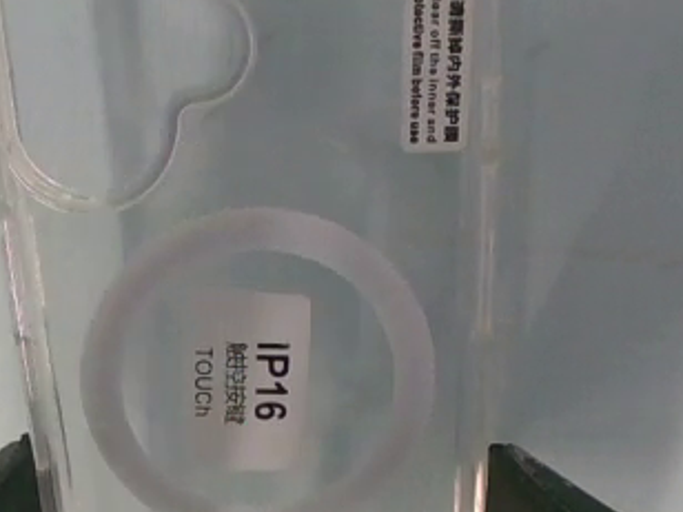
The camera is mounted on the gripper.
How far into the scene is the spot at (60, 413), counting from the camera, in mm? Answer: The spot at (60, 413) has a depth from the camera of 149 mm.
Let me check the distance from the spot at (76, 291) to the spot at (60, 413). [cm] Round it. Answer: The distance from the spot at (76, 291) to the spot at (60, 413) is 2 cm.
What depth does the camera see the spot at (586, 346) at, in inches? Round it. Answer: Measured from the camera, the spot at (586, 346) is 6 in away.
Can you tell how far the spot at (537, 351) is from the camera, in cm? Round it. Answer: The spot at (537, 351) is at a depth of 15 cm.
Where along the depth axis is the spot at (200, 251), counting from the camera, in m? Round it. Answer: In this image, the depth of the spot at (200, 251) is roughly 0.14 m.
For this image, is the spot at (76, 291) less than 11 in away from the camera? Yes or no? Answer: Yes
